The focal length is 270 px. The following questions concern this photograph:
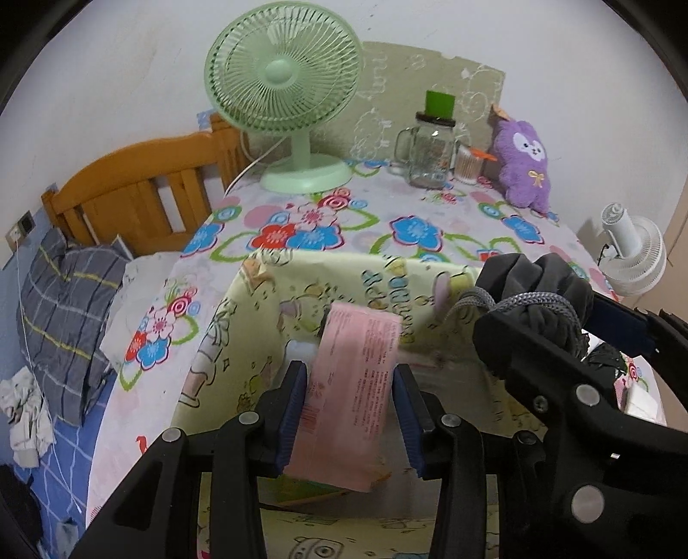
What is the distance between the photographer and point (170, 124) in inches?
16.84

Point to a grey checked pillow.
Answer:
(65, 318)

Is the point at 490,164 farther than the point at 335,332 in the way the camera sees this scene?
Yes

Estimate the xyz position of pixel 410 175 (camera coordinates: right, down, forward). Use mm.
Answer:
(117, -232, 443)

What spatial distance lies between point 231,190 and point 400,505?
531mm

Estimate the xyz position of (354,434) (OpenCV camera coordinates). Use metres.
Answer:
(0.003, 0.058, 0.104)

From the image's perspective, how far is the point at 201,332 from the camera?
232 mm

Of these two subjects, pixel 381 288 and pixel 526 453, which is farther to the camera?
pixel 381 288

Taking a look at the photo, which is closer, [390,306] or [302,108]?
[390,306]

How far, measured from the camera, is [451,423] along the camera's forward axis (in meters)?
0.07

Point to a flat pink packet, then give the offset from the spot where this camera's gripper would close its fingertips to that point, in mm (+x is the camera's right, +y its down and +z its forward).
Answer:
(353,387), offset (3, 5, -15)

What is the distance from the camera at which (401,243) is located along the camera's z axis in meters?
0.33

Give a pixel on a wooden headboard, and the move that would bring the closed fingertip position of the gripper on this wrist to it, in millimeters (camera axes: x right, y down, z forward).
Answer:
(138, 188), offset (-585, -348, 389)

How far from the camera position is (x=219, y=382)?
11.5 centimetres

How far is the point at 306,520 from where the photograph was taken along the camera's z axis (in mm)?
96

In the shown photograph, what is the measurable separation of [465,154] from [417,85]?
0.598ft

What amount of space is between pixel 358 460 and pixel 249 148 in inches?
25.21

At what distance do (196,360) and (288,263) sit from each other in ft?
0.26

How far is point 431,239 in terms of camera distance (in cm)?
33.9

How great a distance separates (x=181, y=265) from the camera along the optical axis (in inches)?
11.73
